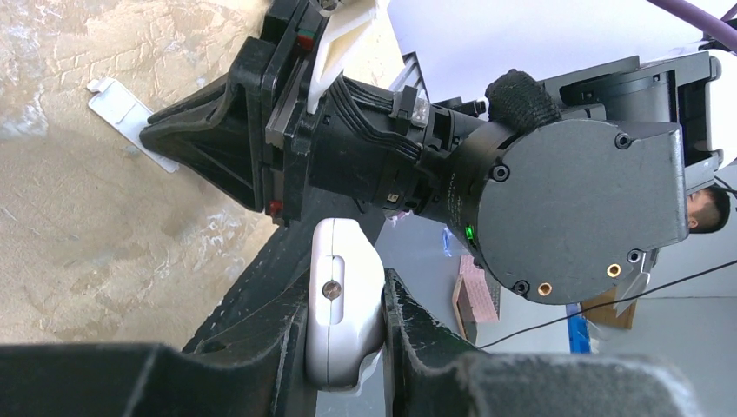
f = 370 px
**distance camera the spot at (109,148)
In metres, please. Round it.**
0.20 metres.

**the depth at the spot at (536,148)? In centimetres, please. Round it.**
12 centimetres.

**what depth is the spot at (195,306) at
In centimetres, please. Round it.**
24 centimetres.

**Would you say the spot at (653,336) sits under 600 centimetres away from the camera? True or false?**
True.

